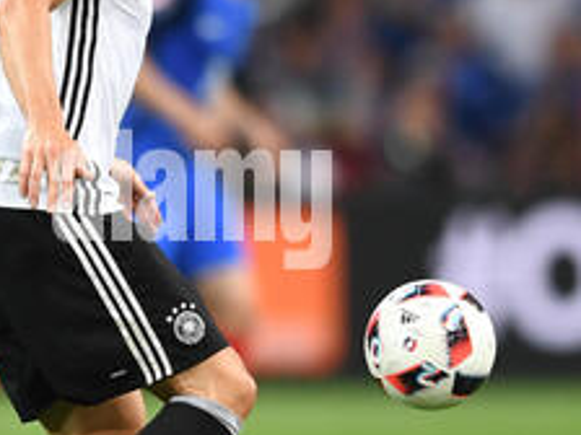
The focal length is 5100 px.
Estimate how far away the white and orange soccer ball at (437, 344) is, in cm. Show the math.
Opposite edges: (363, 344), (496, 344)
Actual size: about 30.0 cm
Size in the image = 496 - 363 = 133 px
Distance from the camera = focal length * actual size / size in the image = 5100 * 30.0 / 133 = 1150.4 cm
